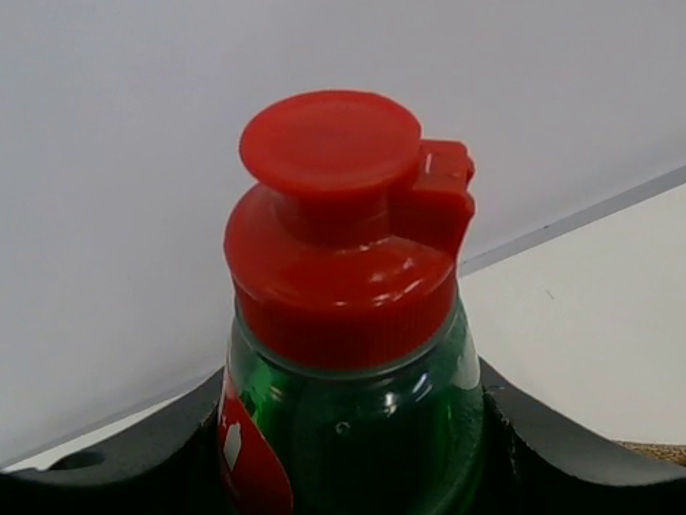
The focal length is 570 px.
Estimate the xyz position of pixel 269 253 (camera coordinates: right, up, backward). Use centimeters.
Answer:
(-1.0, 0.1, -7.9)

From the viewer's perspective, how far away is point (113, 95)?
0.275 metres

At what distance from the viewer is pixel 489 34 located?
333mm

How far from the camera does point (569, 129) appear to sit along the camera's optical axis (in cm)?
41.7

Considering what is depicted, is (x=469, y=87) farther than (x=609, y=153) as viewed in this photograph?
No

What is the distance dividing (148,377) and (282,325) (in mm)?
386

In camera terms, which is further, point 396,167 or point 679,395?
point 679,395

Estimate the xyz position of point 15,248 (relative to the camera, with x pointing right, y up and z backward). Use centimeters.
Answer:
(-17.6, 0.4, -31.1)

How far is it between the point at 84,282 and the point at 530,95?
0.307m

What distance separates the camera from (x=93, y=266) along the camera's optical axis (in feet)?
1.111

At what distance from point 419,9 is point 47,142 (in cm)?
19.9

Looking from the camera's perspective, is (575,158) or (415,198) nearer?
(415,198)

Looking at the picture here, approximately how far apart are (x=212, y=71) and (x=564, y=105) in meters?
0.247

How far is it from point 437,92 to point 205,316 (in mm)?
220

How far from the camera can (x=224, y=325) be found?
0.421m

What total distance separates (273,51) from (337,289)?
0.798 feet

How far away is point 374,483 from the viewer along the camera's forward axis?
8.4 centimetres

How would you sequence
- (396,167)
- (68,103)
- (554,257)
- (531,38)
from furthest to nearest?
(554,257)
(531,38)
(68,103)
(396,167)

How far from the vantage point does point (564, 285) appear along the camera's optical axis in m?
0.438

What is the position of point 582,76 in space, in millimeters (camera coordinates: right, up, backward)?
(163, 123, -385)

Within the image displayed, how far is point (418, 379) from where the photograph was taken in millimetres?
84

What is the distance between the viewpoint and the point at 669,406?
36.0 centimetres

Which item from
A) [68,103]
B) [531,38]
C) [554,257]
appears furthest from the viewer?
[554,257]
